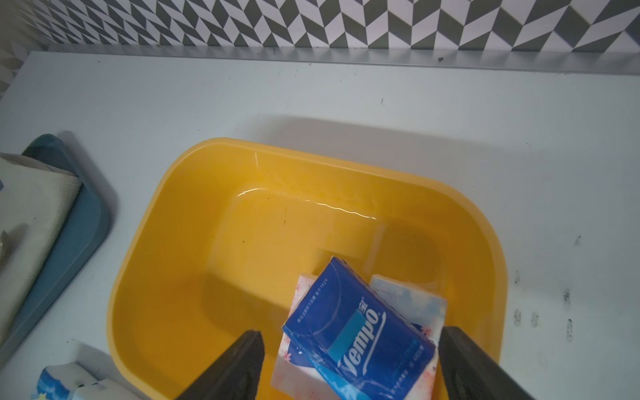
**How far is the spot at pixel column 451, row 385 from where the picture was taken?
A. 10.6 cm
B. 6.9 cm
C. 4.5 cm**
B

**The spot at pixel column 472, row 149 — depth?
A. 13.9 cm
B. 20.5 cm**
B

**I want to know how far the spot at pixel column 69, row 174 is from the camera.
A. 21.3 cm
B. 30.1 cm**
B

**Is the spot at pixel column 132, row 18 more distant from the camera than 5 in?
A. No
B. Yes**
B

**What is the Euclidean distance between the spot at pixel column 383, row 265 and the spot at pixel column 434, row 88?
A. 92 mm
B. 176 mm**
B

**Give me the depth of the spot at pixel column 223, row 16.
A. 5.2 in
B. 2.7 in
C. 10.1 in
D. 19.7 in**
C

